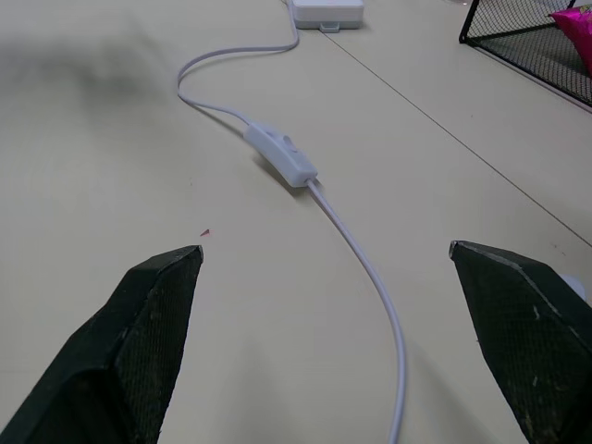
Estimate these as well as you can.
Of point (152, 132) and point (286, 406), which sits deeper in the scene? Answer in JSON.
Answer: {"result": "point (152, 132)"}
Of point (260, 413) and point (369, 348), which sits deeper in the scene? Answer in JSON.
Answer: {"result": "point (369, 348)"}
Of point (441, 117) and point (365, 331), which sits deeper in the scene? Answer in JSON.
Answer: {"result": "point (441, 117)"}
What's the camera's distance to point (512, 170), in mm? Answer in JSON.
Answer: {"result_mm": 293}
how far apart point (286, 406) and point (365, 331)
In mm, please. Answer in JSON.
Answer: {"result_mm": 56}
